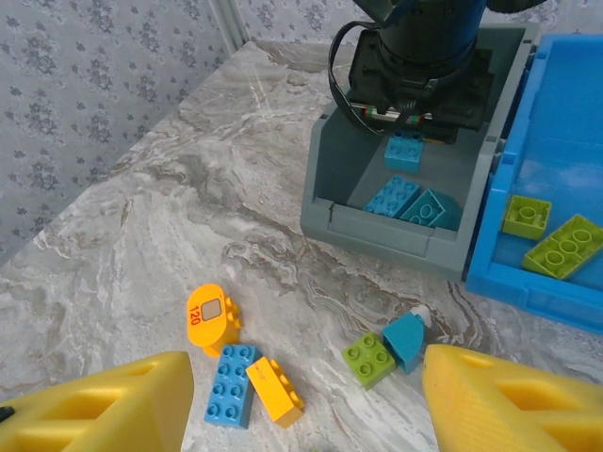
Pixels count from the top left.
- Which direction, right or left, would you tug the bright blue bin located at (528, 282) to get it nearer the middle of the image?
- left
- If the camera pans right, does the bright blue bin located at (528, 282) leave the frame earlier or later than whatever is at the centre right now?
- later
